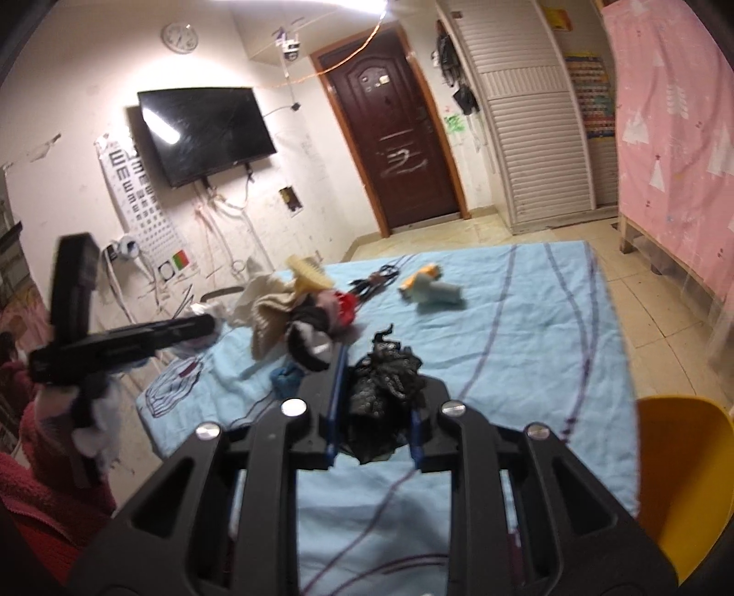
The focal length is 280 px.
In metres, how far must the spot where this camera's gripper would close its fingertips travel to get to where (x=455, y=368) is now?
0.104

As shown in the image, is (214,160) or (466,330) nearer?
(466,330)

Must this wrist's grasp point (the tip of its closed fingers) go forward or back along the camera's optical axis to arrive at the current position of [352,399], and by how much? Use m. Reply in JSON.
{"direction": "back", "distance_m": 0.035}

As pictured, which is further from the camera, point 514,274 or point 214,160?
point 214,160

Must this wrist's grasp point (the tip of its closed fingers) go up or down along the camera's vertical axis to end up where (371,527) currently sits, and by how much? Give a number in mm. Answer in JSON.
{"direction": "down", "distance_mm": 98}

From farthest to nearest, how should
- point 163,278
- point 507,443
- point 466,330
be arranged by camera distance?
1. point 163,278
2. point 466,330
3. point 507,443

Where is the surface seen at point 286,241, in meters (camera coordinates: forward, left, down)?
(1.815, 0.574, -0.318)

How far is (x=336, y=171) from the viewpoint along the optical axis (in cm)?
257.4

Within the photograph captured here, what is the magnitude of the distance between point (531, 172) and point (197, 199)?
6.895 ft

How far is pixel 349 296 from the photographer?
0.308 meters

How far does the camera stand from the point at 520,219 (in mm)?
1881

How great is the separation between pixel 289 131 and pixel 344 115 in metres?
0.594

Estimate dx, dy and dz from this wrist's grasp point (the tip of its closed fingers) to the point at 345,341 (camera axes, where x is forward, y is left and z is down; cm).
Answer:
(16.1, 2.8, 1.8)

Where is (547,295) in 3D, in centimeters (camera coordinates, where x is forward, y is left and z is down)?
(22.9, -16.5, 0.6)

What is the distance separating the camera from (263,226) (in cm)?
161.7

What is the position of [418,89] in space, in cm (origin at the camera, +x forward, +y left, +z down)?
(209.3, -42.3, -183.0)

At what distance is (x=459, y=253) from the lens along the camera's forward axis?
35.4cm

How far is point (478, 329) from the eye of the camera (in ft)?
0.772

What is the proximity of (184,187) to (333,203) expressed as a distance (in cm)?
167.4

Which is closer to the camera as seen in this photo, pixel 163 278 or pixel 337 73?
pixel 163 278

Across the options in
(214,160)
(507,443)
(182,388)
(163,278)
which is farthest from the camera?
(214,160)

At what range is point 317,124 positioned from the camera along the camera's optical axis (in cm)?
234.3

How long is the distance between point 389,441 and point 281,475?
0.044m

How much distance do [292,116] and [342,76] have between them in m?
0.651

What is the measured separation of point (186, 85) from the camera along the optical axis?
3.356 ft

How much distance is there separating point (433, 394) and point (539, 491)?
5.1 cm

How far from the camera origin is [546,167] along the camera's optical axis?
1609 millimetres
